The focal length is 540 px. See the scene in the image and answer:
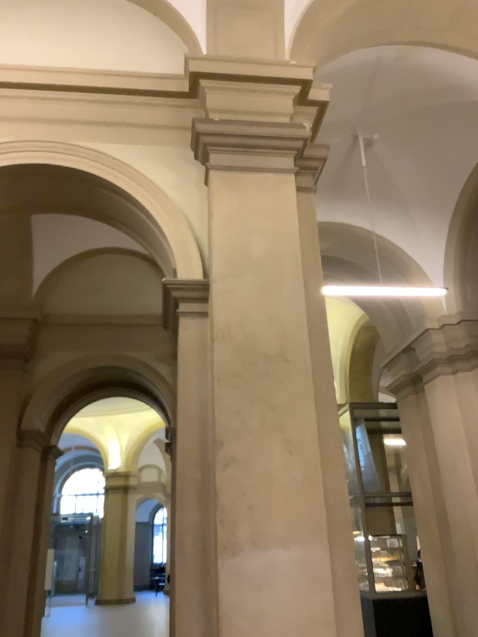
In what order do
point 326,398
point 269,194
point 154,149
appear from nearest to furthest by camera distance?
point 326,398, point 269,194, point 154,149

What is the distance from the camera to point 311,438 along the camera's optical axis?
2.79 metres

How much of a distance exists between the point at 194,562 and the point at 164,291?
4.92ft

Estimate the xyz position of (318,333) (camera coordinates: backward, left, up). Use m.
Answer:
(-3.14, -0.47, -0.13)

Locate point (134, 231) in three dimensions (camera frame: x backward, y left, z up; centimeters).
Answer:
(-370, 71, 56)

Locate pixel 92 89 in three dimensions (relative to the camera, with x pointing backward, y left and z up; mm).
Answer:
(-3586, 976, 1488)

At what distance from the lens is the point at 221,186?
130 inches

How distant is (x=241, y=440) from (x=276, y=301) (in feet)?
2.65

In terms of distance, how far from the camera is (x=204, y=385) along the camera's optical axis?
2.90m

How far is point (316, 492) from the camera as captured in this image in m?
2.66

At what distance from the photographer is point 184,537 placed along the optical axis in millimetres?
2771

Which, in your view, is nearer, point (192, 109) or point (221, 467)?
point (221, 467)

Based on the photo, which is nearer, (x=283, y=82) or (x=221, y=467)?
(x=221, y=467)

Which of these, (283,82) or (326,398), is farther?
(283,82)

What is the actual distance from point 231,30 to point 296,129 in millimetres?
948

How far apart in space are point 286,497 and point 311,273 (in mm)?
1308

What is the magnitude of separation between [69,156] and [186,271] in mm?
1117

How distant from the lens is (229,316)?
297 centimetres

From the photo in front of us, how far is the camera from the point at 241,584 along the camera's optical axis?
2434mm

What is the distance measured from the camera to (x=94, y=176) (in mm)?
3465

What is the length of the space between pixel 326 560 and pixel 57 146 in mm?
2935

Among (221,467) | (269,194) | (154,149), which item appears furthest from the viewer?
(154,149)

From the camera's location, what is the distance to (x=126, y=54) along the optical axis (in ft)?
12.8
